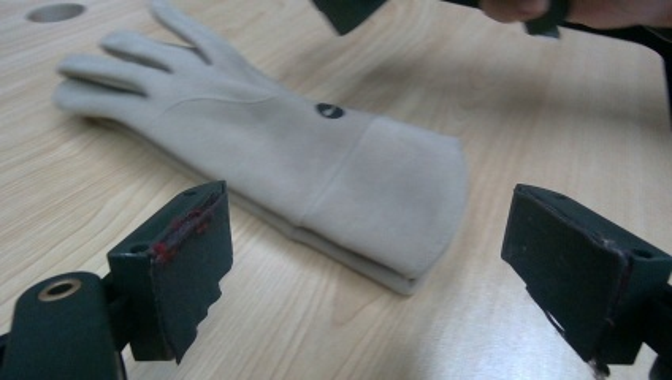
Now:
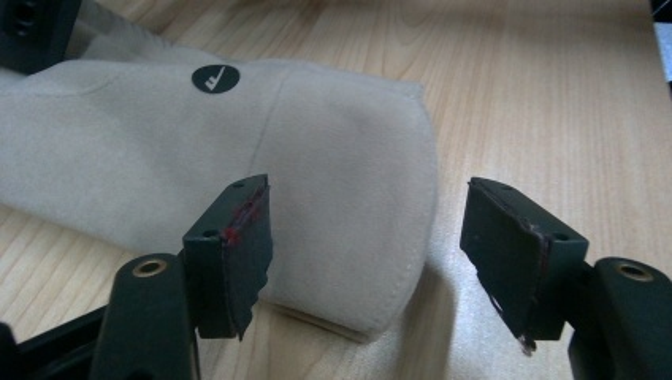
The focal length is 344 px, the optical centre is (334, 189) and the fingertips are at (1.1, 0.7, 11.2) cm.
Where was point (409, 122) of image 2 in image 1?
[450, 155]
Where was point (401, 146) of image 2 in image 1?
[443, 166]
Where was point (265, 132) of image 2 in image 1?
[356, 145]
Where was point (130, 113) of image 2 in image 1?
[273, 121]
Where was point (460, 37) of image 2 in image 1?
[501, 120]
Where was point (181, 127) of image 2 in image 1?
[304, 135]
